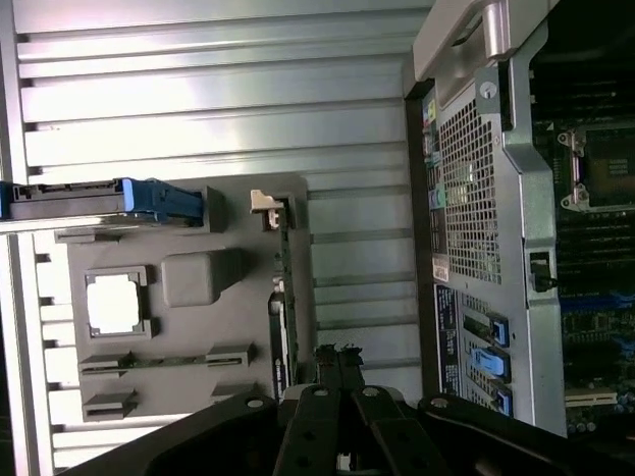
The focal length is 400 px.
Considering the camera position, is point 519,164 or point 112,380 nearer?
point 519,164

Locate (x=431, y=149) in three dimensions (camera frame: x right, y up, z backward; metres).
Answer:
(0.093, 0.073, -0.330)

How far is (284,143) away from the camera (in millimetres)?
364

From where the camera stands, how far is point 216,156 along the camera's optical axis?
365 millimetres

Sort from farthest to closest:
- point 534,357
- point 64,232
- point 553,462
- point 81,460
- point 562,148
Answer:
point 81,460 > point 562,148 > point 64,232 > point 534,357 > point 553,462

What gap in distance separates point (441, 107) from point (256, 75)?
0.167 meters

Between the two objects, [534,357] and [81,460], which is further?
[81,460]

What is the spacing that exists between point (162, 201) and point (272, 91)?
0.581ft

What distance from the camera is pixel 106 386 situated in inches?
14.06

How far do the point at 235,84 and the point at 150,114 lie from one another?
0.083 meters

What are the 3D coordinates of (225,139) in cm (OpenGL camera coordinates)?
(-8.3, 9.0, -36.4)

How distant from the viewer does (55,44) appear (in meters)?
0.364

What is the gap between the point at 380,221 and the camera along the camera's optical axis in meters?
0.364

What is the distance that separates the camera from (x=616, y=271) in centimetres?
34.7

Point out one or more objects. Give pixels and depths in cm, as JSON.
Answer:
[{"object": "gpu", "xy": [280, 302], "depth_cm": 29.0}]

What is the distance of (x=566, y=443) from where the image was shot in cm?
8.3

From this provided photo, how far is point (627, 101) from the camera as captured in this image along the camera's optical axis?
345mm

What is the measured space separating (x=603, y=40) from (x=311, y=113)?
239 mm
